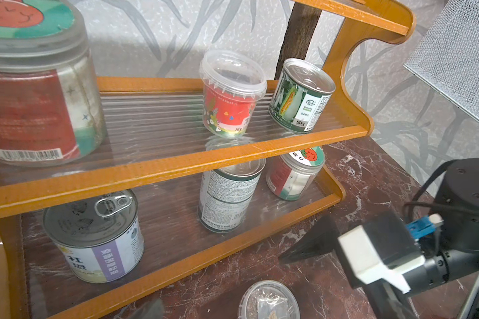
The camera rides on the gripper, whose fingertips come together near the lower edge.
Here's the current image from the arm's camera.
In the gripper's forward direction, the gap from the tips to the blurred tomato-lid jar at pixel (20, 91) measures 0.078 m.
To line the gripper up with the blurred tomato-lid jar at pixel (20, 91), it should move 0.146 m left and 0.075 m up.
